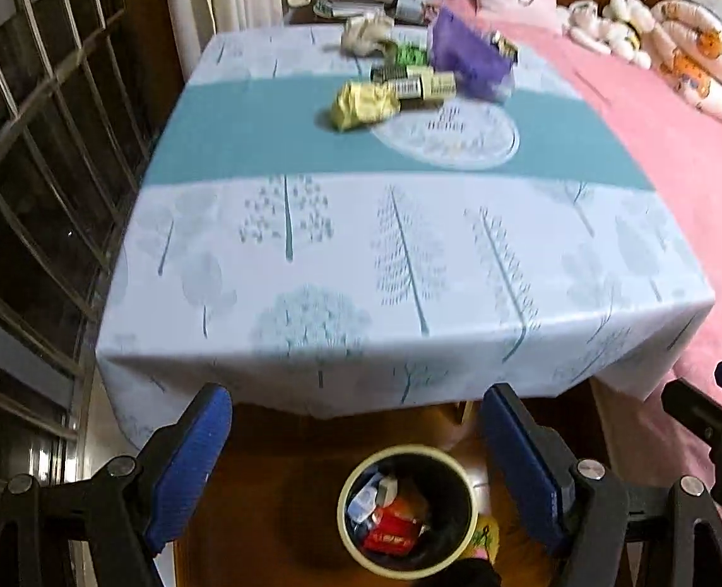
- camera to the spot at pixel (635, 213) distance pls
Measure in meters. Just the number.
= 0.387
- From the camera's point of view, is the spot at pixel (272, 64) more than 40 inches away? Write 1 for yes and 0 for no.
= 0
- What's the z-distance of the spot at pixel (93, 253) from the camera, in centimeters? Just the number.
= 61.1
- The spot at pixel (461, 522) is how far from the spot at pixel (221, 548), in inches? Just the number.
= 20.7
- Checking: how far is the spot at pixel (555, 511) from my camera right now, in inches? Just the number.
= 2.6
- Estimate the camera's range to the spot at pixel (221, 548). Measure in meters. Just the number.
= 0.694
